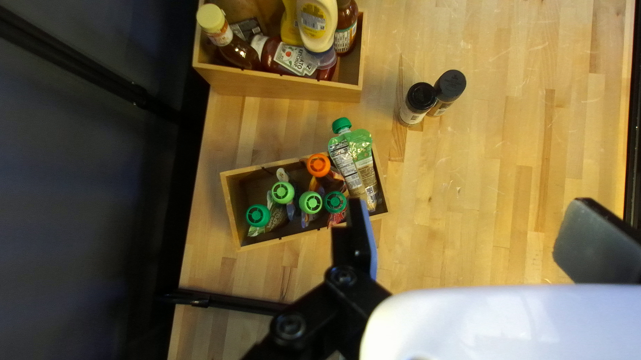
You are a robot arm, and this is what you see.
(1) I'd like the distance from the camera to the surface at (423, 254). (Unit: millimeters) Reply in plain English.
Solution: In this image, the depth of the surface at (423, 254) is roughly 621 mm.
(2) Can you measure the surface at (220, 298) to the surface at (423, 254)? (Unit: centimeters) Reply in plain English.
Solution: Measured point to point, the surface at (220, 298) and the surface at (423, 254) are 37.2 cm apart.
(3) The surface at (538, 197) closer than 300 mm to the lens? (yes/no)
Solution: No
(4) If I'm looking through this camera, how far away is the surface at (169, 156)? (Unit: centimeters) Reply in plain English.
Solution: From the viewpoint of this photo, the surface at (169, 156) is 86.9 cm away.
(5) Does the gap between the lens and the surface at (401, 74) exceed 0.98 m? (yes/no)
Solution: No
